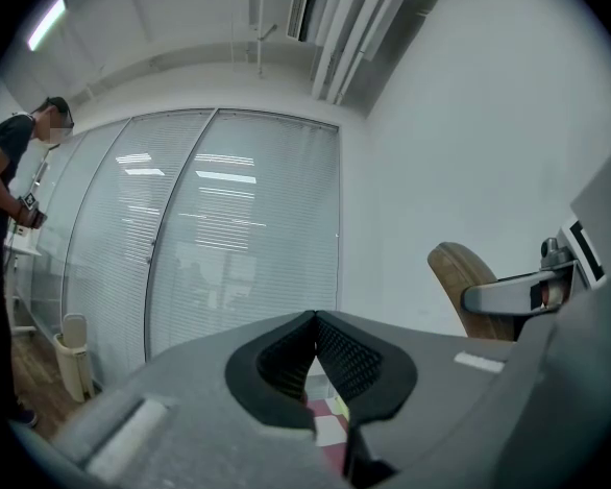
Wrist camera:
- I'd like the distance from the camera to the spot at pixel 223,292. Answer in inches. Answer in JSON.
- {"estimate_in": 30.0}
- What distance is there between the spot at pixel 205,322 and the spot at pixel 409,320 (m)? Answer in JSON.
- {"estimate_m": 1.004}
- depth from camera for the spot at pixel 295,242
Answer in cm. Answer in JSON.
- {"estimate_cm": 88.3}
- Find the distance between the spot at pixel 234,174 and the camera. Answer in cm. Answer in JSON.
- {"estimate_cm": 91.8}
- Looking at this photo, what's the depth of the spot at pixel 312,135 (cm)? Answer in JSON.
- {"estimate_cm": 110.3}
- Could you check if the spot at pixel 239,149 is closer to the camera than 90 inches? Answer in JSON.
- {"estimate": true}
